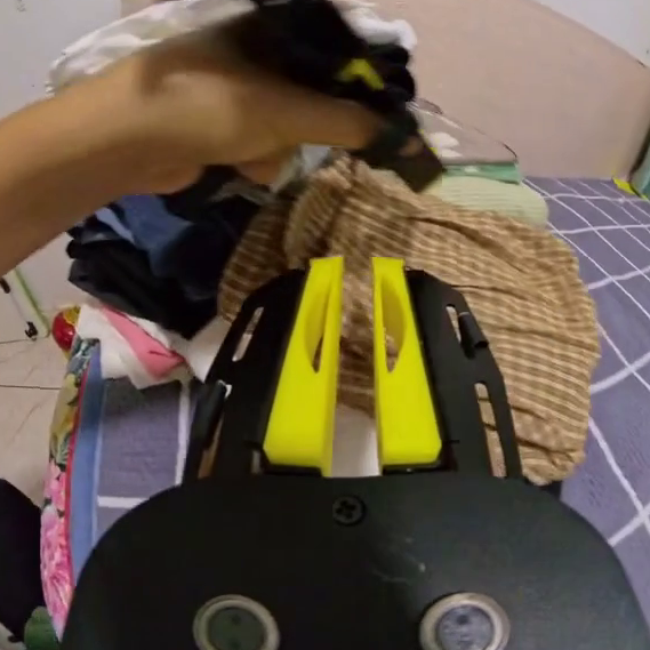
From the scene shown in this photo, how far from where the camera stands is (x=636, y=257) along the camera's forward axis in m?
0.62

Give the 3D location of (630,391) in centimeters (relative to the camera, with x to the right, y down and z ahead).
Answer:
(49.6, 14.1, 37.9)

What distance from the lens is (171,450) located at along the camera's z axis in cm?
35.8

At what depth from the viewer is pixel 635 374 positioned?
0.40m

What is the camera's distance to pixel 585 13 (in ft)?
1.54

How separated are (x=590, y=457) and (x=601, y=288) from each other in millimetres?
431

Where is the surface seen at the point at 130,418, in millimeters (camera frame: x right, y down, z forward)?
(-250, 127, 374)

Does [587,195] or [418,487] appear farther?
[587,195]

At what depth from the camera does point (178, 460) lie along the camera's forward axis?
1.138 feet

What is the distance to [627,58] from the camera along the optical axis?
572 mm

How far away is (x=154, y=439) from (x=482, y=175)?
700 mm

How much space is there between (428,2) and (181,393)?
38.59 inches

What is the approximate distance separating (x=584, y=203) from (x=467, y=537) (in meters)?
1.25

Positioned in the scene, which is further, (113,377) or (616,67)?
(616,67)

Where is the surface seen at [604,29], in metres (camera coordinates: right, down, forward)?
(0.970, -1.004, 0.500)

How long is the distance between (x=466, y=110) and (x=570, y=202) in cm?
48.6

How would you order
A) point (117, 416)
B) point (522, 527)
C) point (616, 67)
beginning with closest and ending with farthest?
point (522, 527) < point (117, 416) < point (616, 67)

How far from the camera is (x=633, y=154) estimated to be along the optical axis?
2.981 ft

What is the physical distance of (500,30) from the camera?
21.73 inches

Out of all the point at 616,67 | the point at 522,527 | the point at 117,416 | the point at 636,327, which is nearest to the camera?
the point at 522,527

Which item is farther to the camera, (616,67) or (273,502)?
(616,67)

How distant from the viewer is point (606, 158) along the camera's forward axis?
0.92m

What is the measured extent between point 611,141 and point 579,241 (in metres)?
0.80
